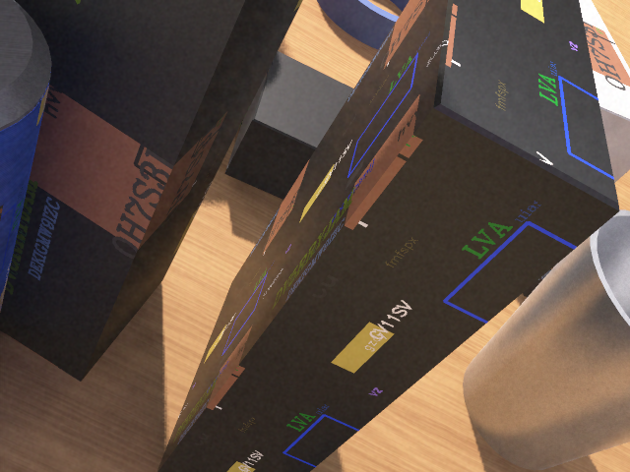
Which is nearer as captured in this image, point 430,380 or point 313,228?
point 313,228

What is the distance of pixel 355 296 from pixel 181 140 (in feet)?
0.17

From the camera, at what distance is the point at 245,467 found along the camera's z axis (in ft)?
0.68

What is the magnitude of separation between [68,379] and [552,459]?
198mm

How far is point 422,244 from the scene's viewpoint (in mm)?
130

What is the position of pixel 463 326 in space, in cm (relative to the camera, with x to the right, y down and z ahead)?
(3.2, 2.0, 14.4)

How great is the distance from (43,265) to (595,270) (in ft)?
0.60

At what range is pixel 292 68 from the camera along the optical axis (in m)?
0.34

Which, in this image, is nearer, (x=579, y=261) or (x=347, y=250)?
(x=347, y=250)

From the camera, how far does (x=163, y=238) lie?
20.8cm

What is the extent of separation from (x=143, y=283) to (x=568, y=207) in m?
0.15

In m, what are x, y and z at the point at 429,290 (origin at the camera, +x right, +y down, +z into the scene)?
(0.024, 0.011, 0.139)

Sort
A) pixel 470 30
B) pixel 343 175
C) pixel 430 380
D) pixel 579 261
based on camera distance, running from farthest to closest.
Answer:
pixel 430 380 > pixel 579 261 > pixel 343 175 > pixel 470 30

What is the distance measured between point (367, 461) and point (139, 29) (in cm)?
19.1

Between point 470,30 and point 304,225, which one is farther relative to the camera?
point 304,225

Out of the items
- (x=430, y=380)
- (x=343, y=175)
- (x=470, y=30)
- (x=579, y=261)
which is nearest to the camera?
(x=470, y=30)

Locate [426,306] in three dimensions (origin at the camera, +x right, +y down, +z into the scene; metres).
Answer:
(0.024, 0.015, 0.142)

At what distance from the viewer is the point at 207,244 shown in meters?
0.29

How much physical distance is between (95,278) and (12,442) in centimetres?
6.4

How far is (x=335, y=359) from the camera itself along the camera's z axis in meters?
0.16

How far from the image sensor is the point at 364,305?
14.6 centimetres

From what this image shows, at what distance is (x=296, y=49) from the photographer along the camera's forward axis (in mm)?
424

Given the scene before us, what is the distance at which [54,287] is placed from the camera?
0.20 metres
